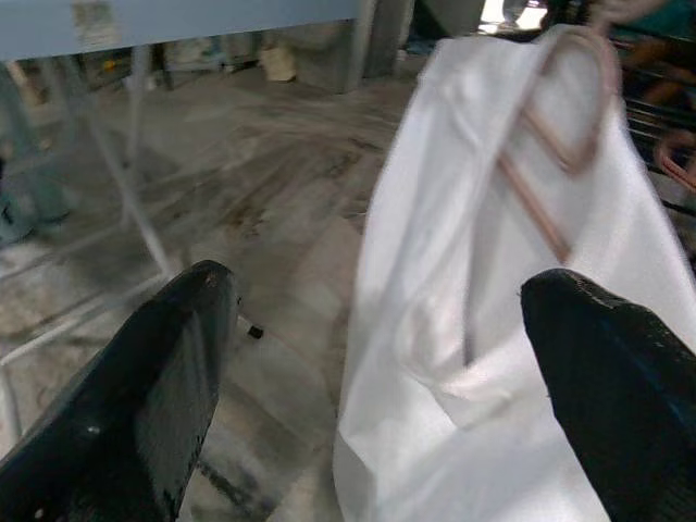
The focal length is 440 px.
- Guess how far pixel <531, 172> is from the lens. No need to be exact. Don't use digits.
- three hundred thirteen millimetres
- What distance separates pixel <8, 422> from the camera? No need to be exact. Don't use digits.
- eight hundred eleven millimetres
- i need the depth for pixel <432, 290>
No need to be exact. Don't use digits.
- three hundred seventy-four millimetres
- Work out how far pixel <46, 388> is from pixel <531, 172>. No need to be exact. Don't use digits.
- nine hundred sixty millimetres
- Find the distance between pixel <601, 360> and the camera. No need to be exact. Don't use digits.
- seventy-three millimetres
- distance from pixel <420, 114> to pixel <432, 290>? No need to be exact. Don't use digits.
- one hundred seventy-five millimetres
